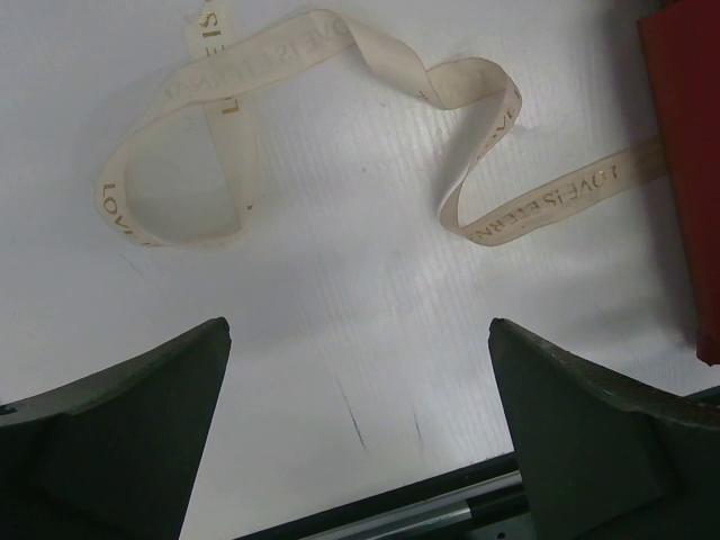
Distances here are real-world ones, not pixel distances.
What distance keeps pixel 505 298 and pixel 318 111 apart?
0.162 m

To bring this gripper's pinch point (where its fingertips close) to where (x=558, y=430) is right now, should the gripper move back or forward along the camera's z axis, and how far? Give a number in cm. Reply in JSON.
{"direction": "back", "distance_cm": 5.2}

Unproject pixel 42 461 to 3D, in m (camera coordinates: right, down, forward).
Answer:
(-0.046, 0.026, 0.063)

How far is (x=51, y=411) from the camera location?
71 millimetres

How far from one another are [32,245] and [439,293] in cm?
23.9

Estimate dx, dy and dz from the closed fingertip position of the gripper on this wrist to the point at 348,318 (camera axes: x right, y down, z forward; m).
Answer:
(-0.007, 0.009, 0.129)

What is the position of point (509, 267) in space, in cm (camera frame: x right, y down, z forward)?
(9.2, -0.6, 27.8)

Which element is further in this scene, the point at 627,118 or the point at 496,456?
the point at 496,456

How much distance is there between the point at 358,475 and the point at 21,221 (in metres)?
0.266

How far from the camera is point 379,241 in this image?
10.42 inches

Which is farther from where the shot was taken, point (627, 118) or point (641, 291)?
point (641, 291)

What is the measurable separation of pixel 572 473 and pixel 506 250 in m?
0.197

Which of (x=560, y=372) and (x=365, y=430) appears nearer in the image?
(x=560, y=372)

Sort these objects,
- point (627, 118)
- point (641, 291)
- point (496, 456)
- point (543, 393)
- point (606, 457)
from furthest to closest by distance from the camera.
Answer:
point (496, 456) > point (641, 291) > point (627, 118) > point (543, 393) > point (606, 457)

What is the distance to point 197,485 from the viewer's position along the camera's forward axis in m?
0.307

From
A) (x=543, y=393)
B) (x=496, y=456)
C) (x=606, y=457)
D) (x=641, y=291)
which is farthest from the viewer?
(x=496, y=456)

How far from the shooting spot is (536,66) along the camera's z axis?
0.793 ft

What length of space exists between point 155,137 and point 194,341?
16.3cm

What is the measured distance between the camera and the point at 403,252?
0.268m

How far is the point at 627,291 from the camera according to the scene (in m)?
0.292

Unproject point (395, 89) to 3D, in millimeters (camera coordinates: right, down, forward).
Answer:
(18, -102, 239)

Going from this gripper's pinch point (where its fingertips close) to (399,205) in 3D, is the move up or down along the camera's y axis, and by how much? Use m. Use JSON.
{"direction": "up", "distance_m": 0.059}

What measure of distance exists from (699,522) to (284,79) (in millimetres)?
238

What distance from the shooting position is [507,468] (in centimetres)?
33.0

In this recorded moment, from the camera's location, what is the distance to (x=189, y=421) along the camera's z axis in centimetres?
11.5

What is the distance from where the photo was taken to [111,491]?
0.263 feet

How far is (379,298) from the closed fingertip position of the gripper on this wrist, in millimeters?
128
